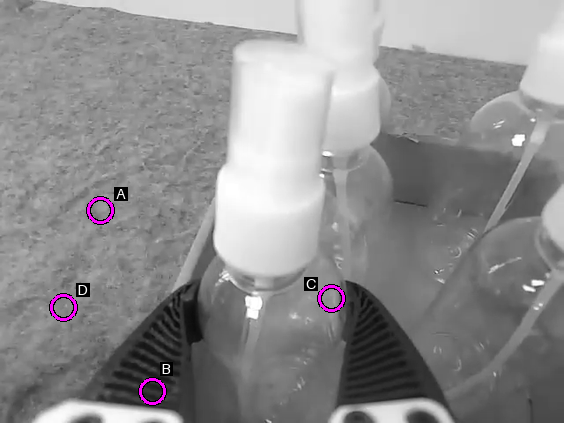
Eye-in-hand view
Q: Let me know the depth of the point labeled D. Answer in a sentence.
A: The point labeled D is at a depth of 0.202 meters.
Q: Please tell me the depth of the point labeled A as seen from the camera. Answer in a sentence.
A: Looking through the camera, the point labeled A is about 0.240 meters away.
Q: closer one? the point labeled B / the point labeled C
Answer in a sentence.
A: Comparing how far the point labeled B and the point labeled C are from the camera, the nearer is the point labeled B.
